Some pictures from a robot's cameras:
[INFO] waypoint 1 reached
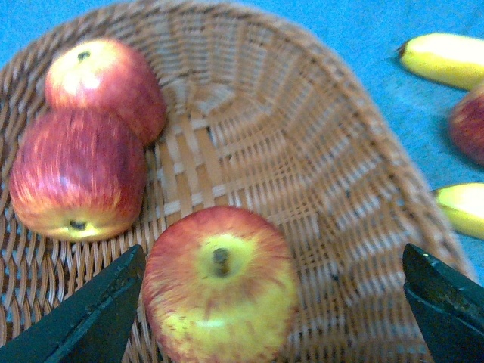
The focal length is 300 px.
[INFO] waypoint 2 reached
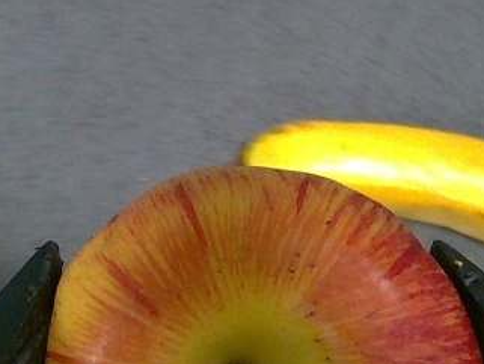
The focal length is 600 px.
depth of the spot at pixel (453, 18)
~347 mm.
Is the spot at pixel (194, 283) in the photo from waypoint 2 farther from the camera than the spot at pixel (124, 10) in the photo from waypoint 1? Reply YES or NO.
NO.
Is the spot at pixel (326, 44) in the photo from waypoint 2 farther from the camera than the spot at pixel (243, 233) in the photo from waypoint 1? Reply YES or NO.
YES.
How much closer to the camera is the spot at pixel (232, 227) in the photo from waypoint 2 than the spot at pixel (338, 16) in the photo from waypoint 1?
272 mm.
